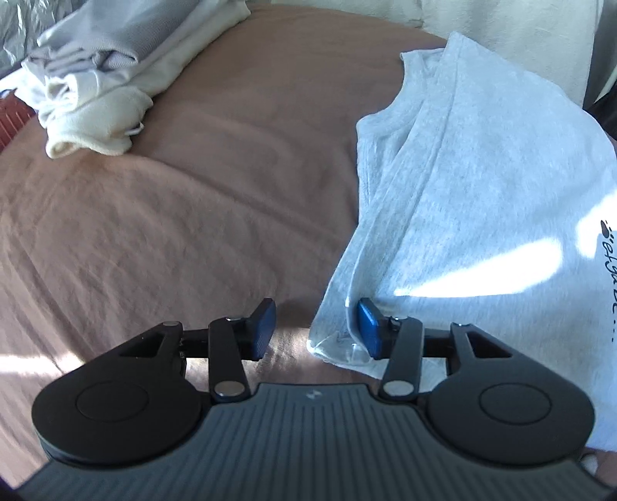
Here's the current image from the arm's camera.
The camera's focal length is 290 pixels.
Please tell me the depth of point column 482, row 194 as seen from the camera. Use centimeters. 17.6 cm
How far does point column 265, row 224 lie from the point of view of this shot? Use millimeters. 182 mm
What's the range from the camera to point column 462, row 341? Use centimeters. 7.9 cm
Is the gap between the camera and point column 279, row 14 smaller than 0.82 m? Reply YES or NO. YES
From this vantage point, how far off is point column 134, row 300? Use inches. 6.1 in
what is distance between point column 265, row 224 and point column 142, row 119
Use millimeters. 184 mm
